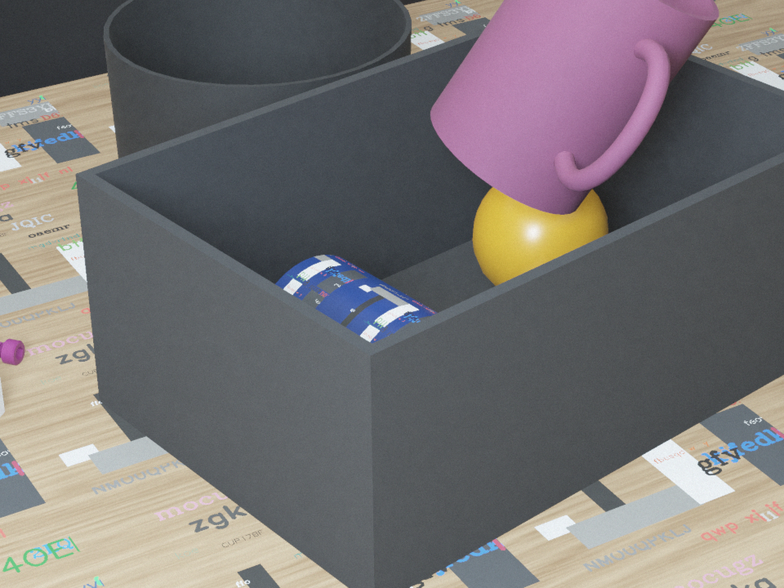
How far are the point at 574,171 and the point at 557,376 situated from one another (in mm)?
110

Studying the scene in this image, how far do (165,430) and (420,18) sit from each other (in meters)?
0.527

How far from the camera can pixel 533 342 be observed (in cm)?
75.6

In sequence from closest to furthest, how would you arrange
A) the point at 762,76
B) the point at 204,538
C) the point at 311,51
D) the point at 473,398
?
the point at 473,398, the point at 204,538, the point at 311,51, the point at 762,76

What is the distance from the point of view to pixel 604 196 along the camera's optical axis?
3.302 feet

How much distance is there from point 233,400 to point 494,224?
0.639 feet

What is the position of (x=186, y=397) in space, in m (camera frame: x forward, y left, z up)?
(0.816, 0.089, -0.045)

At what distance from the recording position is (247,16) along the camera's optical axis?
1119 millimetres

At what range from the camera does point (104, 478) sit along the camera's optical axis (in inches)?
32.71

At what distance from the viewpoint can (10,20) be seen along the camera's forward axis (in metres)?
1.465

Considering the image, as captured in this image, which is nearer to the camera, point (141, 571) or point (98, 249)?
point (141, 571)

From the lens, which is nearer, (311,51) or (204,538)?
(204,538)

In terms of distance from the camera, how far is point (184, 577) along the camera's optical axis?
771 mm

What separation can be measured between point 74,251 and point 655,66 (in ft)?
1.167

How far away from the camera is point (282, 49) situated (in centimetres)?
112.9

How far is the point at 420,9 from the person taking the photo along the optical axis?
4.277ft

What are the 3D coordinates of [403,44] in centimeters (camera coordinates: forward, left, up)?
(101.2, -0.6, 13.5)
